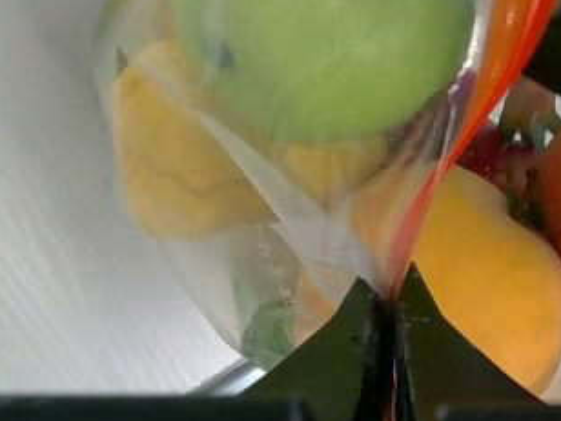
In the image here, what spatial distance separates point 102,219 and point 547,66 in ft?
0.720

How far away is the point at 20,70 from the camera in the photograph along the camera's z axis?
0.322 meters

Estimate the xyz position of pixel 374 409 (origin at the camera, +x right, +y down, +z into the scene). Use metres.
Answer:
(0.010, 0.021, 0.077)

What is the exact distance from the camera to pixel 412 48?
19.3 cm

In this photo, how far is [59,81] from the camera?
12.80 inches

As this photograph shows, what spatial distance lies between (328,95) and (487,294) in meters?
0.071

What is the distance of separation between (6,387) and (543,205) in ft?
0.808

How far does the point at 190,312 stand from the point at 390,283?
0.728ft

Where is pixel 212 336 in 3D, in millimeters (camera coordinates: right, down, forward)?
(-31, 59, 344)

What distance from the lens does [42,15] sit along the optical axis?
32.1 cm

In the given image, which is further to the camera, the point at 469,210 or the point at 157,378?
the point at 157,378

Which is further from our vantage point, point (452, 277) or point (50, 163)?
point (50, 163)

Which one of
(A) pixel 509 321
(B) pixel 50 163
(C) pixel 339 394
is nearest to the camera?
(C) pixel 339 394

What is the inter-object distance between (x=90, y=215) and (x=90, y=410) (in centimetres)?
30.4

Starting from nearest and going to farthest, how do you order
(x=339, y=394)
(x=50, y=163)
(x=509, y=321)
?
(x=339, y=394), (x=509, y=321), (x=50, y=163)

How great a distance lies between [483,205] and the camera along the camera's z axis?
0.193 meters

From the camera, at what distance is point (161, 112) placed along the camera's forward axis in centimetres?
22.1

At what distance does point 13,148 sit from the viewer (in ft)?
1.065

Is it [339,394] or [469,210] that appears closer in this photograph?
[339,394]

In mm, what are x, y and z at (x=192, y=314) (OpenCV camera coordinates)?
(-40, 48, 342)

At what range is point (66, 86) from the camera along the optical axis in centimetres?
32.6

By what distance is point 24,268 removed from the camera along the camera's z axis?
33.0 cm

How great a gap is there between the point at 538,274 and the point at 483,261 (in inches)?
0.60
